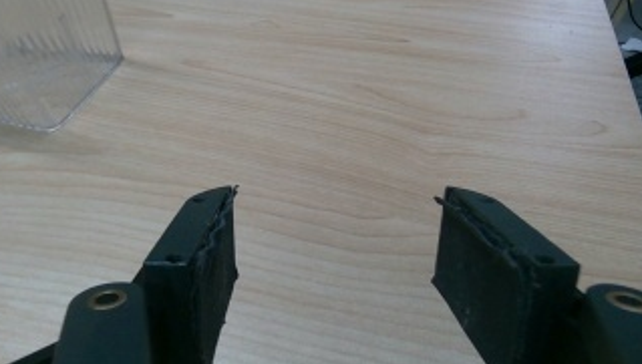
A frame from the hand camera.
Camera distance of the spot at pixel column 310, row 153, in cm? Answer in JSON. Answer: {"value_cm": 23.5}
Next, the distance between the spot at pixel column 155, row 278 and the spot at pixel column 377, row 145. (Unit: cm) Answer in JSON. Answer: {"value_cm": 18.4}
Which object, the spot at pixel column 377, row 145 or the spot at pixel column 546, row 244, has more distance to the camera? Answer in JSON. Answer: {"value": "spot at pixel column 377, row 145"}
